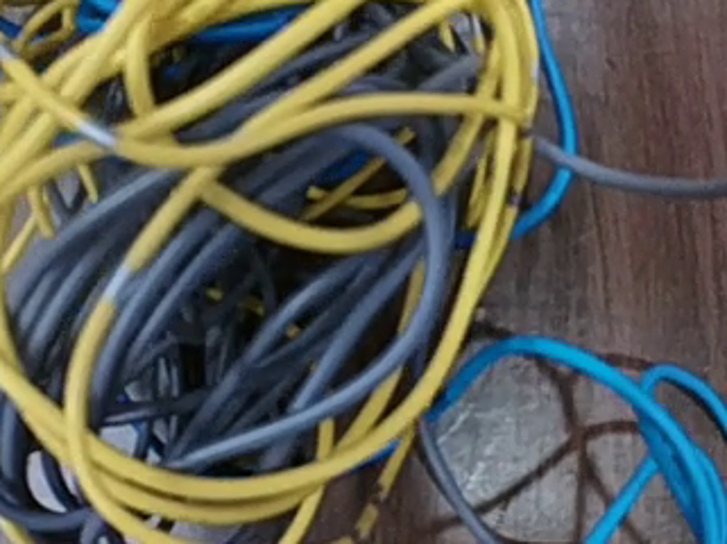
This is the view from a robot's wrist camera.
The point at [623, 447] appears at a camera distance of 10 cm.
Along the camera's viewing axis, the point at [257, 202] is 7 cm out.
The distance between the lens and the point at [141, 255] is 7 cm.
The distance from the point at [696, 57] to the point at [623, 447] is 6 cm.
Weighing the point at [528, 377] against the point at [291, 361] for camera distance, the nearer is the point at [291, 361].
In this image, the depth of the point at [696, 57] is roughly 11 cm.
